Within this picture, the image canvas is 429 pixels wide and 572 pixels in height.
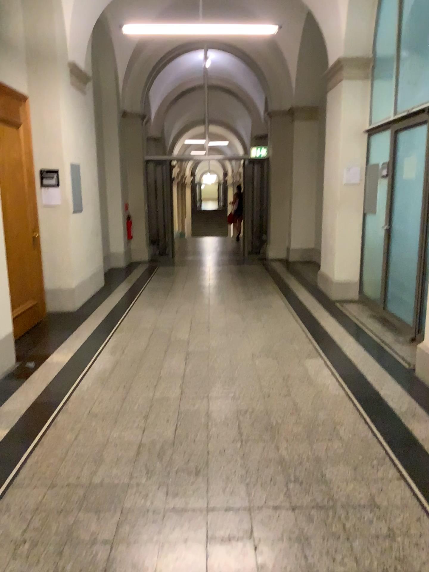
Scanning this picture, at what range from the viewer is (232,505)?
225cm

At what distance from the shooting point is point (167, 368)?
13.1ft

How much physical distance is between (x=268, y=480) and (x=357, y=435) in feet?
2.44

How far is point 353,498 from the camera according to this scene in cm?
229

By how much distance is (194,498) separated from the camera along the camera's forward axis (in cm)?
231

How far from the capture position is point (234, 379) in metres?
3.75

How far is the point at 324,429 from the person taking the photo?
9.76 feet

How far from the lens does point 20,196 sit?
4801 mm

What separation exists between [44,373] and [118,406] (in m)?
0.94

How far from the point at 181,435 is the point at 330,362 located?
173cm

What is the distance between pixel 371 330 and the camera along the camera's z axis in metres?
4.99

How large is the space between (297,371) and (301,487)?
62.3 inches

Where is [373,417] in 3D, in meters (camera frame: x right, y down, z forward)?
(1.04, 0.90, 3.09)

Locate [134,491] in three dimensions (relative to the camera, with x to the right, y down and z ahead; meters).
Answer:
(-0.39, 1.05, 2.36)

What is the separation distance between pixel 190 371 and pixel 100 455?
1354 mm

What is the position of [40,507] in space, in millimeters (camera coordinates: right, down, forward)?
(-820, 1076, 2250)

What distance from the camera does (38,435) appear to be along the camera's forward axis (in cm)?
291
